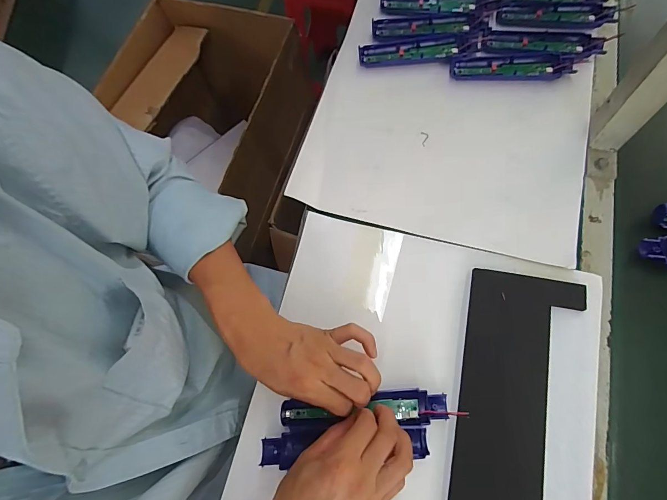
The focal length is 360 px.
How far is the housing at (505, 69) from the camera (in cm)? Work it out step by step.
Edges: (449, 68), (574, 68)
Actual size ≈ 17.7 cm
Size in the image = 574 − 449 = 125 px
Distance from the camera = focal length × actual size / size in the image = 360 × 17.7 / 125 = 51.0 cm
